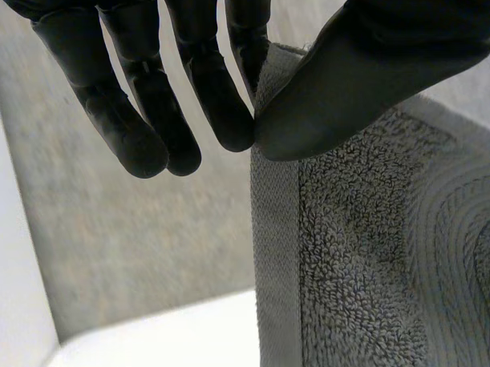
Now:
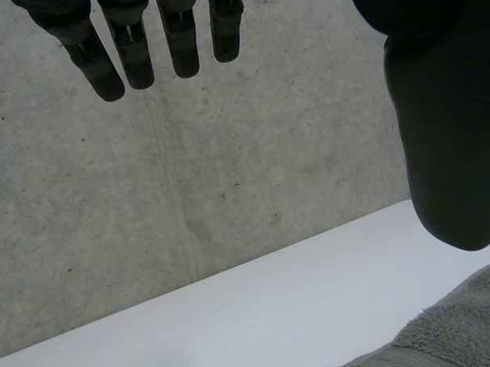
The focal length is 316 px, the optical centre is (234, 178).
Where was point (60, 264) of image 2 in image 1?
[213, 245]
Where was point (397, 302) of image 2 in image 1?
out of view
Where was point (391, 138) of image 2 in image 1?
out of view
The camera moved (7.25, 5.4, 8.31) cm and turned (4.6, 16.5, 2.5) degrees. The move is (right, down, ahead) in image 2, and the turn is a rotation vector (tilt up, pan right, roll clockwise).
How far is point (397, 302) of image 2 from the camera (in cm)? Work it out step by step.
Match in image 1: out of view, so can't triangulate
Estimated depth: about 40.7 cm
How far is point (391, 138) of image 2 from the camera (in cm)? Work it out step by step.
Match in image 1: out of view, so can't triangulate
Estimated depth: about 87.5 cm
